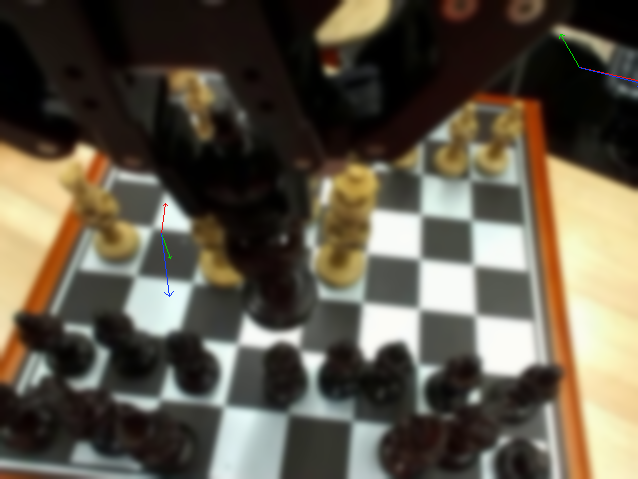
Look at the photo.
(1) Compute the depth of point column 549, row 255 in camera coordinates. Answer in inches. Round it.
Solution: It's about 14 inches away.
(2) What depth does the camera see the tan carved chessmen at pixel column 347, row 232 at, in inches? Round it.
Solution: Maybe 12 inches.
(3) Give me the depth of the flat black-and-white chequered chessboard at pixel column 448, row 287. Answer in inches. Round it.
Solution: The depth is 14 inches.
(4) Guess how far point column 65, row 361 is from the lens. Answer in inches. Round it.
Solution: Approximately 12 inches.
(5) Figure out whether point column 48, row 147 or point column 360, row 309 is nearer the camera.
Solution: Looks like point column 48, row 147.
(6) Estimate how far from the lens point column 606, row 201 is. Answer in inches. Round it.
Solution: 16 inches.
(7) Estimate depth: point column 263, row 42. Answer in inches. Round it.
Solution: Somewhere near 3 inches.
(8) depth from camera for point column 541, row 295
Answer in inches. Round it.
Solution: 13 inches.
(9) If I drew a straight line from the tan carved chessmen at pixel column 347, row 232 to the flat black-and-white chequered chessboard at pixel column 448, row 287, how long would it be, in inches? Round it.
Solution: I get 4 inches.
